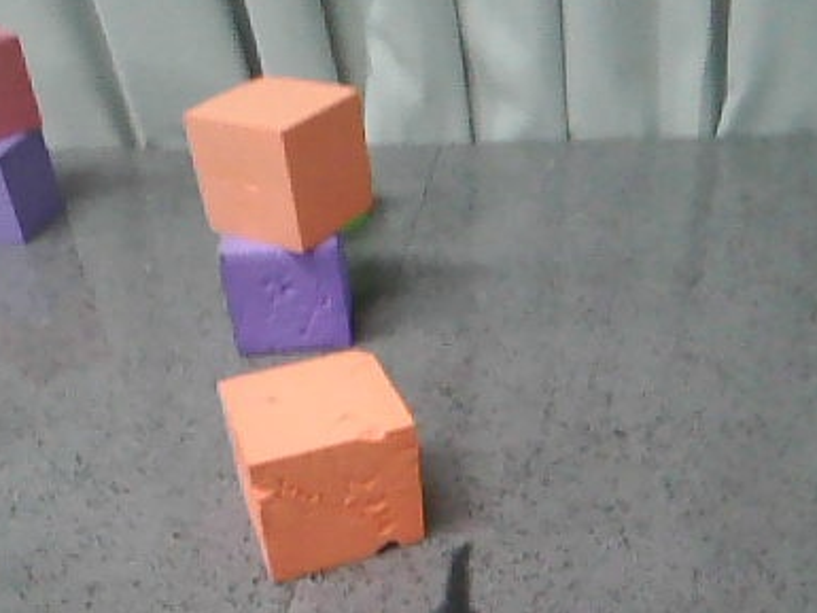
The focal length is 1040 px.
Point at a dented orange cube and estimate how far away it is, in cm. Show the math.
Location: (321, 427)
Edge pixels: (304, 361), (354, 561)
Apparent span = sqrt((354 - 304)^2 + (561 - 361)^2) = 206 px
Physical span ≈ 8.1 cm
Depth = focal length * physical span / apparent span = 1040 * 8.1 / 206 = 40.9 cm
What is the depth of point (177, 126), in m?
0.785
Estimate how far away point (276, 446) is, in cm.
37.2
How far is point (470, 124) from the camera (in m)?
0.761
